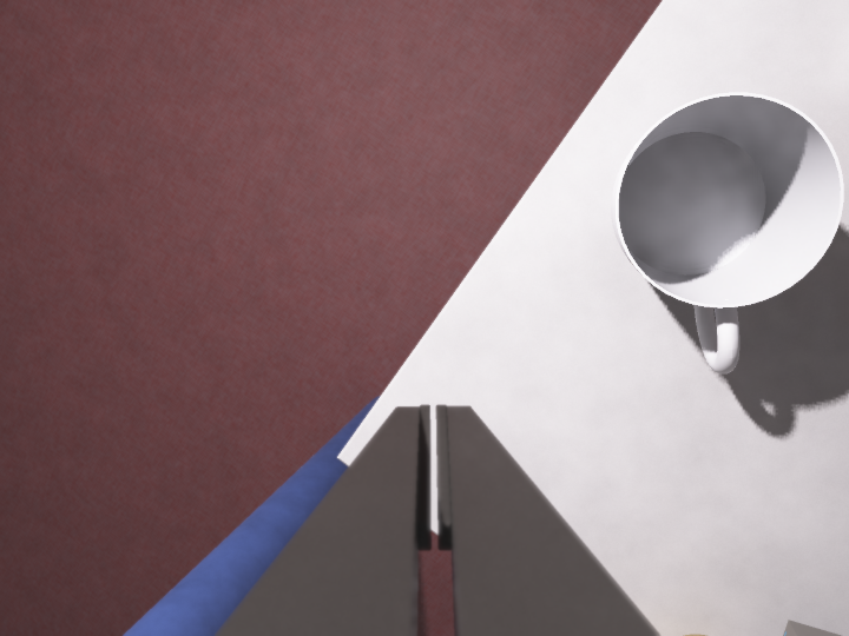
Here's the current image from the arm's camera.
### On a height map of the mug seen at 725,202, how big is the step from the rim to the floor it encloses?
3.8 in

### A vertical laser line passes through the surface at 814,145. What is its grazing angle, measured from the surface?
0 degrees

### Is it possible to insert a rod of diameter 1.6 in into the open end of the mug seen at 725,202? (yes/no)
yes

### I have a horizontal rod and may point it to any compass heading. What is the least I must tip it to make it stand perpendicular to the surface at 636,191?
90 degrees

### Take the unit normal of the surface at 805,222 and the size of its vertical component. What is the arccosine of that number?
88 degrees

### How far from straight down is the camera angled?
15 degrees

